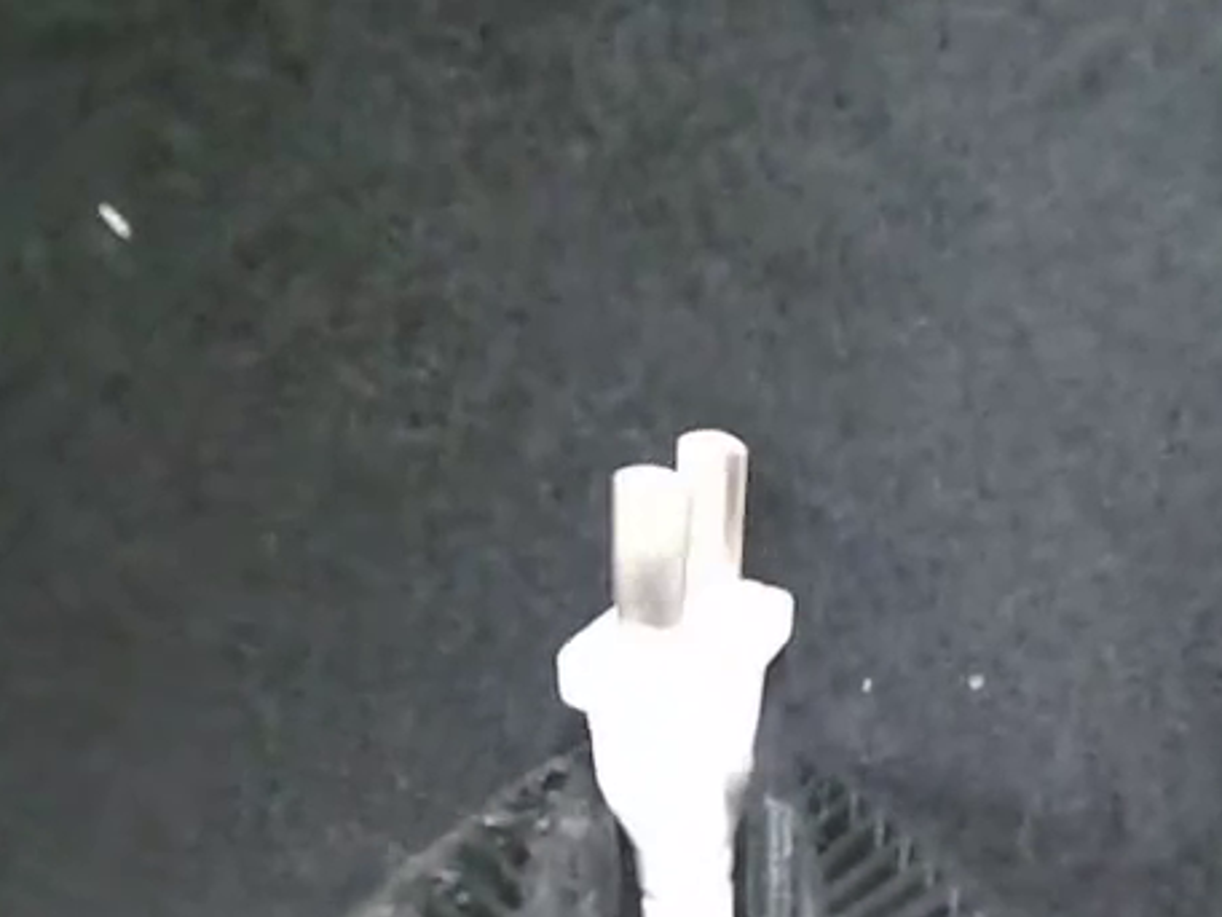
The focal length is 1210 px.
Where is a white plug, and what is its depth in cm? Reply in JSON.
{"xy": [676, 685], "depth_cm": 10.9}
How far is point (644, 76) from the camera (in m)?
0.11
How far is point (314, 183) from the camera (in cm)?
10.7
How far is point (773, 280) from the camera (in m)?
0.11
